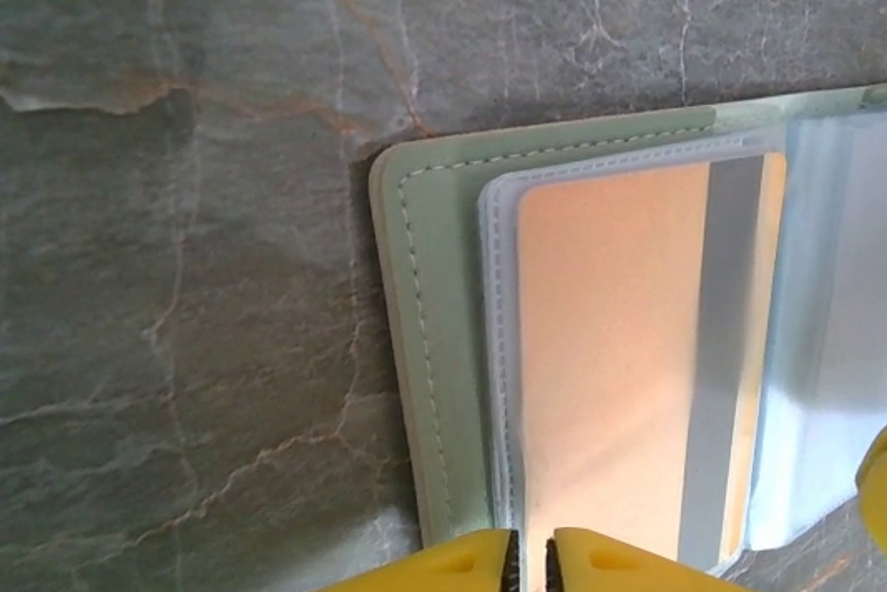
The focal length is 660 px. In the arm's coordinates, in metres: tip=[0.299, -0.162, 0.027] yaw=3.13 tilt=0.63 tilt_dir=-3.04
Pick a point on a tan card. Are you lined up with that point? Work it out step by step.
Tan card: at (615, 346)
Going straight down, the gripper lands at: (475, 502)
Error right in the image ≈ 0.028 m
Error up in the image ≈ 0.020 m
Image right, in the arm's axes = (cos(yaw), sin(yaw)) = (cos(3.13), sin(3.13)) = (-1.000, 0.012)
Image up, in the arm's axes = (-sin(yaw), cos(yaw)) = (-0.012, -1.000)
Move = error right × image right + error up × image up = 0.028 × (-1.000, 0.012) + 0.020 × (-0.012, -1.000) = (-0.028, -0.020) m
Target = tip + move = (0.299, -0.162) + (-0.028, -0.020) = (0.271, -0.182) m
Distance to move = √((-0.028)² + (-0.020)²) = 0.034 m
Lined up (within 0.02 m)? 0.034 ≥ 0.02, so no
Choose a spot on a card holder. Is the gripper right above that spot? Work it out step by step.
Card holder: at (397, 331)
Going straight down, the gripper lands at: (475, 502)
Error right in the image ≈ -0.009 m
Error up in the image ≈ 0.032 m
Image right, in the arm's axes = (cos(yaw), sin(yaw)) = (cos(3.13), sin(3.13)) = (-1.000, 0.012)
Image up, in the arm's axes = (-sin(yaw), cos(yaw)) = (-0.012, -1.000)
Move = error right × image right + error up × image up = -0.009 × (-1.000, 0.012) + 0.032 × (-0.012, -1.000) = (0.009, -0.032) m
Target = tip + move = (0.299, -0.162) + (0.009, -0.032) = (0.308, -0.194) m
Distance to move = √(0.009² + (-0.032)²) = 0.033 m
Lined up (within 0.02 m)? 0.033 ≥ 0.02, so no
